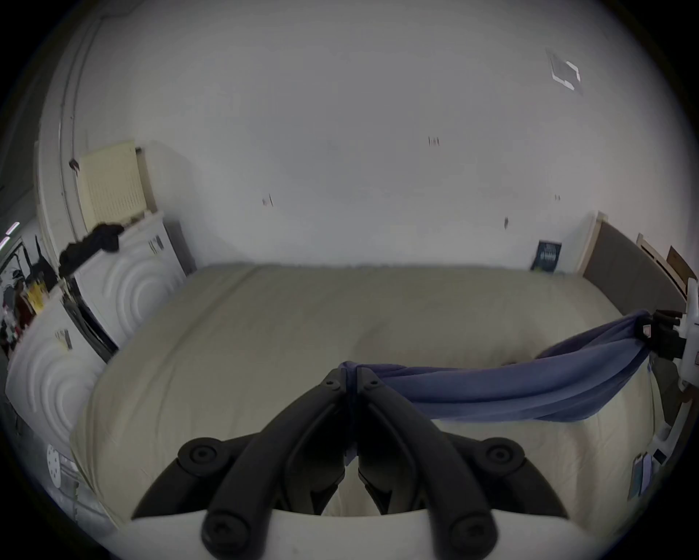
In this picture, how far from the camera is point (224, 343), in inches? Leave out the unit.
19.2
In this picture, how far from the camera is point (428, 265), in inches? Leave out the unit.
33.0
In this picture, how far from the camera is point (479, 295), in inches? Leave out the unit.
23.1
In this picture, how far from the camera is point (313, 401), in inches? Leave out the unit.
2.9
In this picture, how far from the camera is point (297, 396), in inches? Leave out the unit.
14.6
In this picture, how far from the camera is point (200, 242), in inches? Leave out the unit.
37.6
